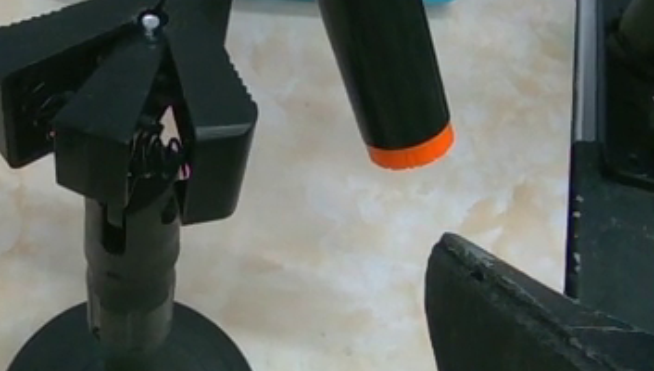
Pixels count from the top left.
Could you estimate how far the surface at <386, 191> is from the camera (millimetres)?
417 millimetres
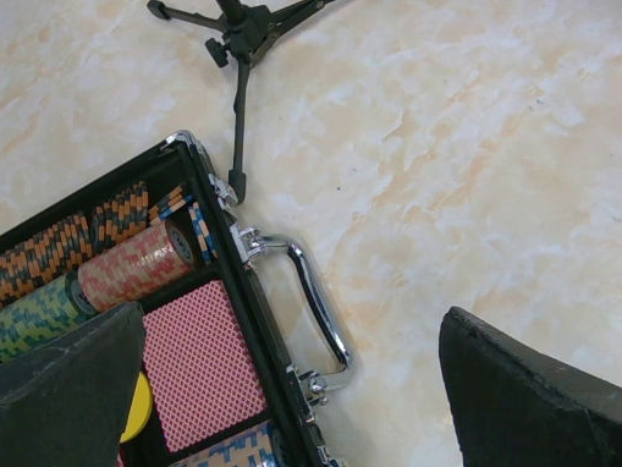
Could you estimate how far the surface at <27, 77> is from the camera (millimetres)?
484 millimetres
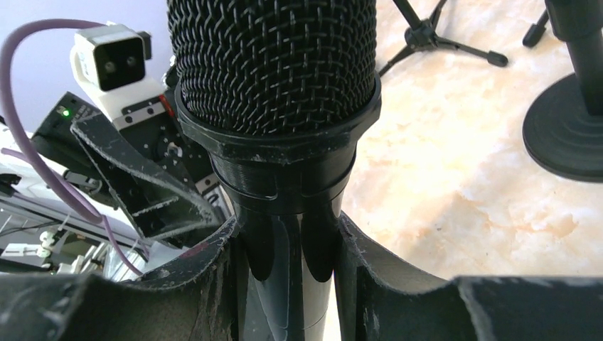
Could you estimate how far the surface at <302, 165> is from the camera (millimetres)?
75 millimetres
